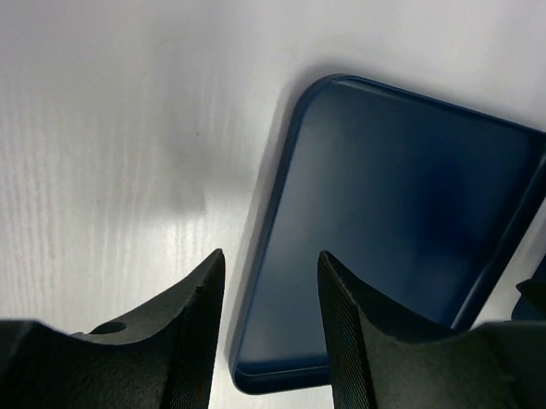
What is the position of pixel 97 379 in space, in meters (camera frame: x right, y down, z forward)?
(-0.022, 0.022, 0.045)

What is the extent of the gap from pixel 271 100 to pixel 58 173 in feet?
0.300

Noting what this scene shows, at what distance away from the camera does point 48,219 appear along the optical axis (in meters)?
0.150

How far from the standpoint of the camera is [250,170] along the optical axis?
0.170 meters

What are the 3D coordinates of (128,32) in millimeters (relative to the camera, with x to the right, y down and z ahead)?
(-52, -62, 132)

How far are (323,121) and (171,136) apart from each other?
0.228 ft

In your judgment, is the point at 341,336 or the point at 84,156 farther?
the point at 84,156

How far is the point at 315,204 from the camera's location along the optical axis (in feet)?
0.626

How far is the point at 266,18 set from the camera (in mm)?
145

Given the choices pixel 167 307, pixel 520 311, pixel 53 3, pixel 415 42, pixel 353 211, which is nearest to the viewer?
pixel 167 307

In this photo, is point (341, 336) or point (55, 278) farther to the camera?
point (55, 278)

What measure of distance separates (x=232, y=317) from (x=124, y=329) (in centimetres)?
14.2

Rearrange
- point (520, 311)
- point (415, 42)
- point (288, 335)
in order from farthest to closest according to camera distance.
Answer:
point (520, 311), point (288, 335), point (415, 42)

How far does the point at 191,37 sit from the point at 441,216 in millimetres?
179

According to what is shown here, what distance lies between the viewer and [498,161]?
0.732ft

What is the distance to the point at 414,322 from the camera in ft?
0.242

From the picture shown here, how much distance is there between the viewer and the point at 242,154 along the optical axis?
0.165 m

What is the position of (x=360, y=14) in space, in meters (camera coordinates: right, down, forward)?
(0.038, -0.082, 0.157)

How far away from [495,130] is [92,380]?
237 millimetres

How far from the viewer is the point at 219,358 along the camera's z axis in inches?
8.50

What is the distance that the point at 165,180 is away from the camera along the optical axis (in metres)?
0.159

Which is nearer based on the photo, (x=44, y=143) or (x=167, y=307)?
(x=167, y=307)

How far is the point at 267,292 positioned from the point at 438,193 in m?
0.118
